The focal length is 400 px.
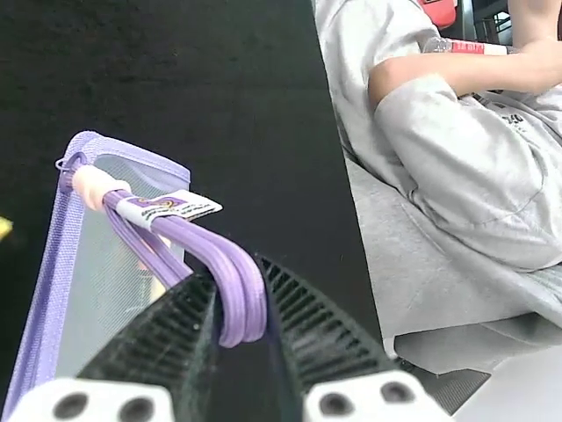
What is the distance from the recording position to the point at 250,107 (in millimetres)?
423

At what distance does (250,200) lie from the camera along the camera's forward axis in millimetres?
405

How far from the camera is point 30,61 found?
303 mm

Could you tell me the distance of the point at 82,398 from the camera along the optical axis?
0.247ft

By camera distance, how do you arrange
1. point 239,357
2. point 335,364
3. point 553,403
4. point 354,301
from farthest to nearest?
point 553,403 → point 354,301 → point 239,357 → point 335,364

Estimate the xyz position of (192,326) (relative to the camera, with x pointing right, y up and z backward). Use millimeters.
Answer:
(-21, -30, -100)

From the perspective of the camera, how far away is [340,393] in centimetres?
7.9

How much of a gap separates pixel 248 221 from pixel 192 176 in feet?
0.236

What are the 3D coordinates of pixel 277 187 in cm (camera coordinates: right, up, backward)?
(0.0, 2.1, -42.8)

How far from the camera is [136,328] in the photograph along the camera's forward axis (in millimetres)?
97

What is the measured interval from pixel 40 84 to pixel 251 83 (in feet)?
0.660

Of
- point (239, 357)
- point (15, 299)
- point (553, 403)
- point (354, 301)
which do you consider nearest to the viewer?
point (15, 299)

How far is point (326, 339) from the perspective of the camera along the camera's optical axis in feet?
0.319

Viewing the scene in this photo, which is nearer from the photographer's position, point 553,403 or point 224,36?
point 224,36

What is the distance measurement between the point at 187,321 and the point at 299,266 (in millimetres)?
334

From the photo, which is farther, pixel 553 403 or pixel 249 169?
pixel 553 403

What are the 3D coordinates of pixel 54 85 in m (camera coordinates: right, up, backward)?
(-0.173, 0.095, -0.311)

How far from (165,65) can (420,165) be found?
12.81 inches

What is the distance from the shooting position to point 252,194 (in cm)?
40.8

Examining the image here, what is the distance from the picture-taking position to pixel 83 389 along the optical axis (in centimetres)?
7.7

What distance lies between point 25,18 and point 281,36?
26.0 cm

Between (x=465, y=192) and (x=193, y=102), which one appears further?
(x=465, y=192)

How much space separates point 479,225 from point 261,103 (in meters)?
0.303
